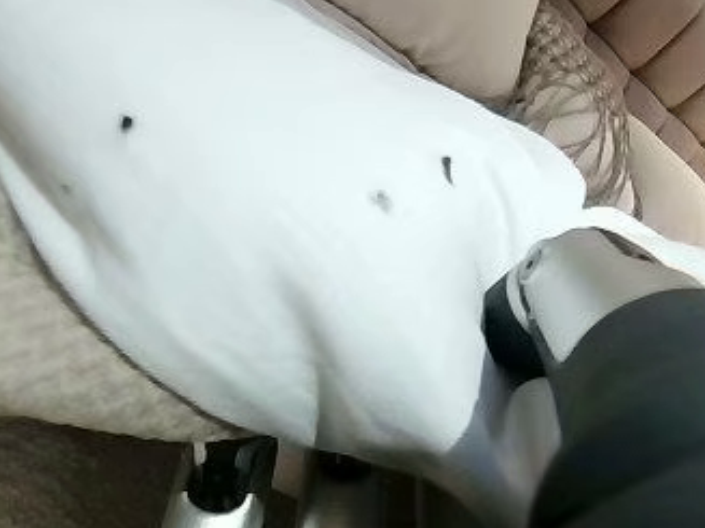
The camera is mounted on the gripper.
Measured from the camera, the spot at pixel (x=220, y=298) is 4.1in away.
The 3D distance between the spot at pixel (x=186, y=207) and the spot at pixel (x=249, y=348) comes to 0.9in.
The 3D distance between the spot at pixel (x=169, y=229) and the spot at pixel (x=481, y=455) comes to 2.4in.
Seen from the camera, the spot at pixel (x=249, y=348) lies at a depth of 4.2in.
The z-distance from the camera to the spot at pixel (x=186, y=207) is 4.1in.
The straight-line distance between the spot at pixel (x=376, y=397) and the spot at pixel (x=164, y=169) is 1.9in.
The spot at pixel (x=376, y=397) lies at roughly 4.1in from the camera.
